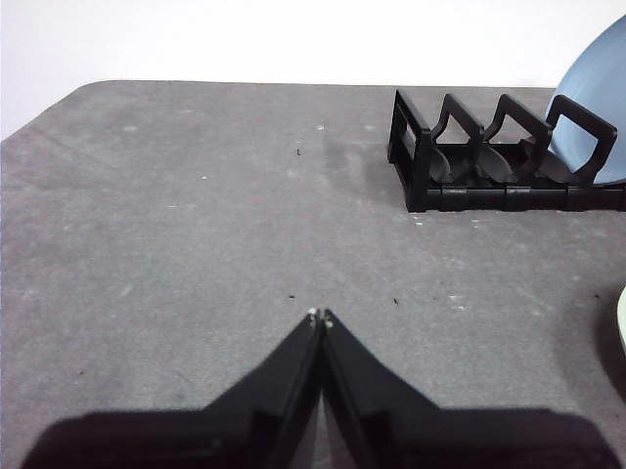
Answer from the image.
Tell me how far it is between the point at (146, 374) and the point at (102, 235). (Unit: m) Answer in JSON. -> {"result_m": 0.158}
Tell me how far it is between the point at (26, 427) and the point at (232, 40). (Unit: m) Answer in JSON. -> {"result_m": 0.630}
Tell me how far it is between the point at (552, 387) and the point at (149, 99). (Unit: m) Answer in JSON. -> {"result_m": 0.624}
